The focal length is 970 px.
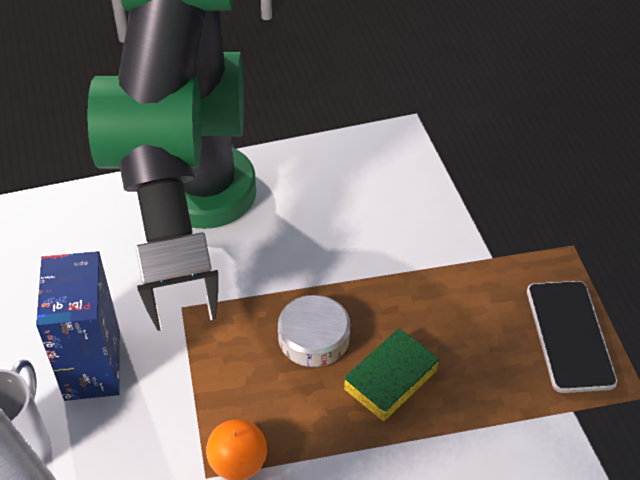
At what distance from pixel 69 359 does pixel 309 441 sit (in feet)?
0.907

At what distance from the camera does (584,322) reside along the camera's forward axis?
46.04 inches

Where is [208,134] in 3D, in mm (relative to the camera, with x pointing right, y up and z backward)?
(-135, 127, -1168)

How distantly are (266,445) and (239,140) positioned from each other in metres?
1.299

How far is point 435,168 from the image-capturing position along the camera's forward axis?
4.419 ft

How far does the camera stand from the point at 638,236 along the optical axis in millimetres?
2096

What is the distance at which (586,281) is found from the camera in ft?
4.005

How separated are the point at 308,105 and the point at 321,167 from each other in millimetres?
1036

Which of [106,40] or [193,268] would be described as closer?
[193,268]

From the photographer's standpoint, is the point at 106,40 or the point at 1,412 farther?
the point at 106,40

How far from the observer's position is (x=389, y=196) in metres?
1.312

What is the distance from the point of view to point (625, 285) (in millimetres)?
2009

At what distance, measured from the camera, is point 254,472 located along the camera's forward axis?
1.017m

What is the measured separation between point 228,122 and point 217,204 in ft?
0.474

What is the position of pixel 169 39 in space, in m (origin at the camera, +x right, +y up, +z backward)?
(-0.155, 0.207, -0.996)

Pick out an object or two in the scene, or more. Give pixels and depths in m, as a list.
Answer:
- box [79, 325]: 0.996 m
- sponge [391, 374]: 1.097 m

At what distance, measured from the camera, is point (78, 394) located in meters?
1.094

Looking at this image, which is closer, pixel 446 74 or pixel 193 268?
pixel 193 268
